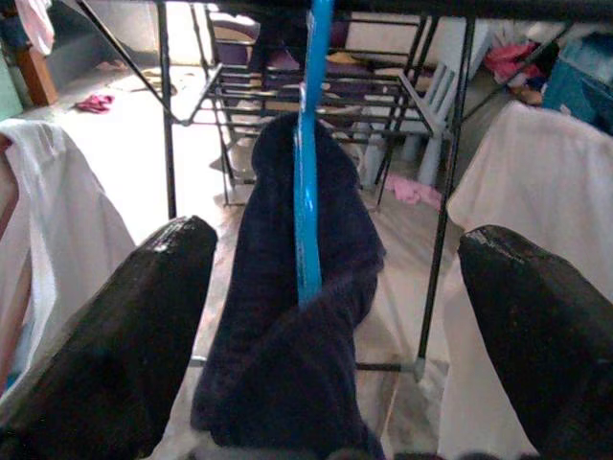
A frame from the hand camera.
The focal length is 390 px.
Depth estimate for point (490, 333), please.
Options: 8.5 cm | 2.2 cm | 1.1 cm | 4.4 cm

8.5 cm

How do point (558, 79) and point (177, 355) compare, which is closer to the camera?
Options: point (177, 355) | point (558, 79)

point (177, 355)

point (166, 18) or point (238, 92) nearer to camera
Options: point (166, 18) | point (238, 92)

point (166, 18)

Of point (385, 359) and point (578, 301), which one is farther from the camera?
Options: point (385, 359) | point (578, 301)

point (385, 359)

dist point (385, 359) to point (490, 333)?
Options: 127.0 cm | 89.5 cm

89.5 cm

